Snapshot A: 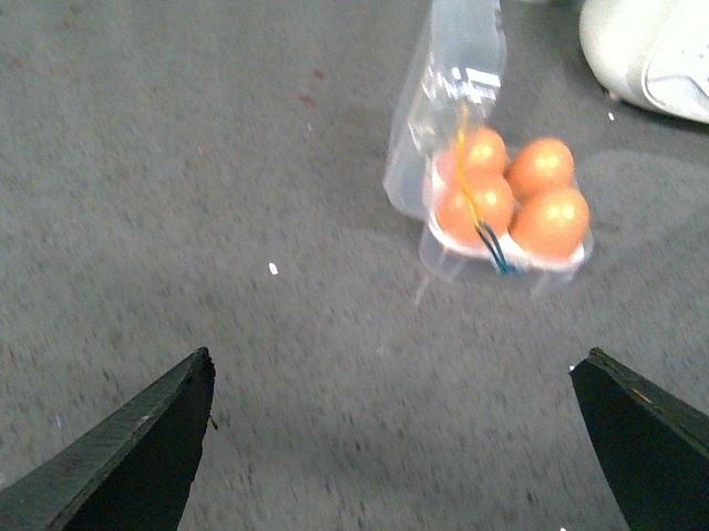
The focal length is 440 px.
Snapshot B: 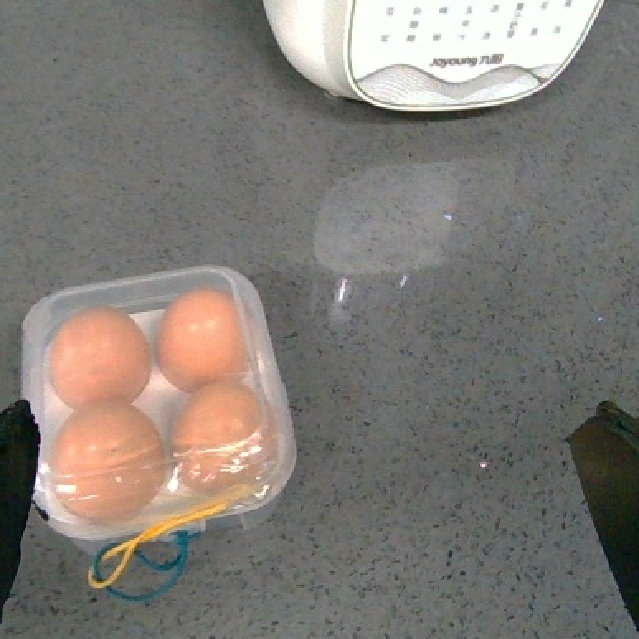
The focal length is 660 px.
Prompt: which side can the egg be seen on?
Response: left

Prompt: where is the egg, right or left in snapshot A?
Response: right

